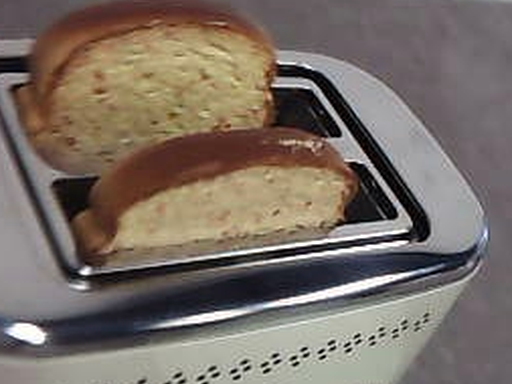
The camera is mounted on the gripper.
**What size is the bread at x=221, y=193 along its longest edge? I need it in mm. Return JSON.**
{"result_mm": 98}

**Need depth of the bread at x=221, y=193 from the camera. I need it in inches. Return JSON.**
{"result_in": 12.7}

